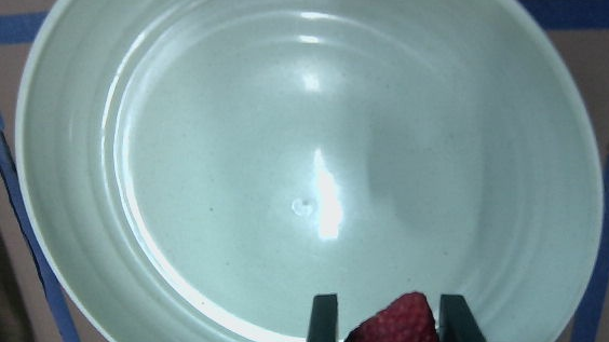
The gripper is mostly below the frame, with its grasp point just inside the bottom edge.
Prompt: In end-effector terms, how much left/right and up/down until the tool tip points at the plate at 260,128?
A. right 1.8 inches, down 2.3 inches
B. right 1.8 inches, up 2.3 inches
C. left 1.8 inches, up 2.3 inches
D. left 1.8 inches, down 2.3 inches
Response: C. left 1.8 inches, up 2.3 inches

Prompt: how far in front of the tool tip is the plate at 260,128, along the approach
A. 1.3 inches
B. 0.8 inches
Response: A. 1.3 inches

